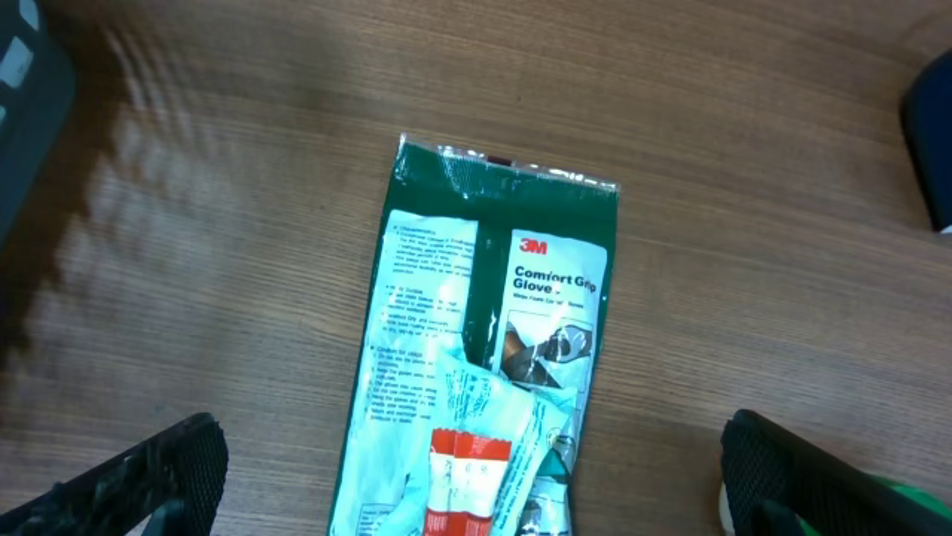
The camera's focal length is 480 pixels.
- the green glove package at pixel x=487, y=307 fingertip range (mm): 172
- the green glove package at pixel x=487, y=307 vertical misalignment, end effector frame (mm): down by 64
